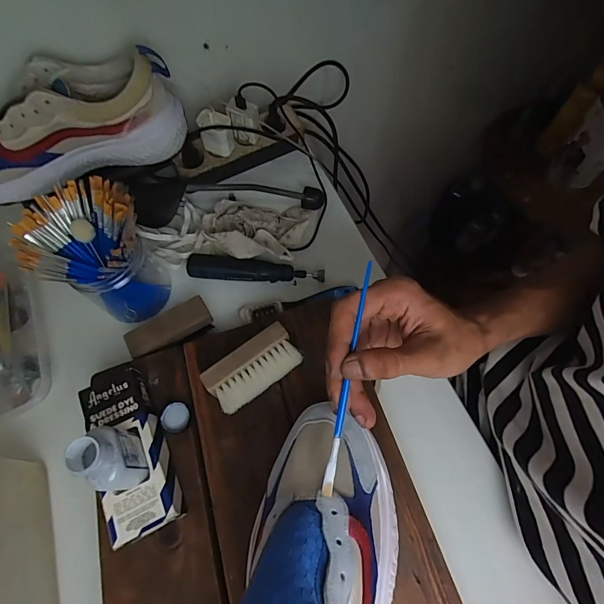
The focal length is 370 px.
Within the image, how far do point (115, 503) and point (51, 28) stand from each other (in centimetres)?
55.6

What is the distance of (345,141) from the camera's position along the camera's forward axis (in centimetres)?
85.0

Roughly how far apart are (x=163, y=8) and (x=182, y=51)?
0.072 meters

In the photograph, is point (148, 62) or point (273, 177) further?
point (273, 177)

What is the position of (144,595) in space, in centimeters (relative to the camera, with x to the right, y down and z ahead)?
(-13.1, 24.5, 30.9)

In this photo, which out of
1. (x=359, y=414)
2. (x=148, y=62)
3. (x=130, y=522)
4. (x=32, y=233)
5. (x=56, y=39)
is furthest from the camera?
(x=56, y=39)

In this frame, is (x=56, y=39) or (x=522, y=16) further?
(x=522, y=16)

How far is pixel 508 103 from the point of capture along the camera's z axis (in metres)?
0.848

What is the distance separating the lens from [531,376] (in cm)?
34.5

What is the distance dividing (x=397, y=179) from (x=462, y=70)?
0.910ft

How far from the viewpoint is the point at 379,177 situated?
0.963 m

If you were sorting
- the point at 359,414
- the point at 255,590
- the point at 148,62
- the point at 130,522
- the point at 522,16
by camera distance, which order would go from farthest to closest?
1. the point at 522,16
2. the point at 148,62
3. the point at 130,522
4. the point at 359,414
5. the point at 255,590

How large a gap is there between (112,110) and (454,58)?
64.8 cm

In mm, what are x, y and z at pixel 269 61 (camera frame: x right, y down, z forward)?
(-49, -361, 555)

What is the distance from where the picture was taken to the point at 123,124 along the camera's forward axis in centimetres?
43.1

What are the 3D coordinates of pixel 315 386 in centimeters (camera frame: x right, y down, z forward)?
(1.4, 8.6, 37.9)

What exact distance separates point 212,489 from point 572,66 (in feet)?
3.521

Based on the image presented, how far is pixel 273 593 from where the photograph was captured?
20.0 centimetres

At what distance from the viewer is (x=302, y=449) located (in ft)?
0.978

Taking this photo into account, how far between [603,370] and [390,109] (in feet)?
2.342

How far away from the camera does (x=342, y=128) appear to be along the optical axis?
0.811 meters

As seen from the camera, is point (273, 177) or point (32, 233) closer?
point (32, 233)

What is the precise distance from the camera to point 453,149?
3.032 ft
